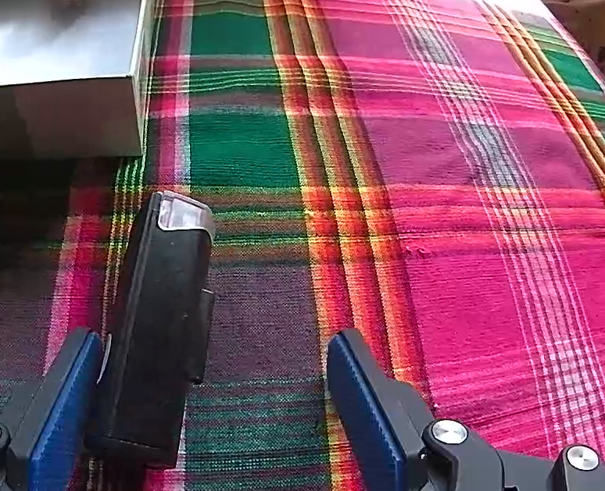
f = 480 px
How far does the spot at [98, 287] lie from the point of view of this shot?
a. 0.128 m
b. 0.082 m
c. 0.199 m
a.
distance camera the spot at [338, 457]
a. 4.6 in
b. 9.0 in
a.
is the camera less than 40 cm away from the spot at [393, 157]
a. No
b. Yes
b.
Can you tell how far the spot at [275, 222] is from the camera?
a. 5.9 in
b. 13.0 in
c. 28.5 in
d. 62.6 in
a.
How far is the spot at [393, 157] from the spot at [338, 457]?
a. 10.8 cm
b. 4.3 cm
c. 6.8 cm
a.
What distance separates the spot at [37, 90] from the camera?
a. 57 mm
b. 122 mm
b.
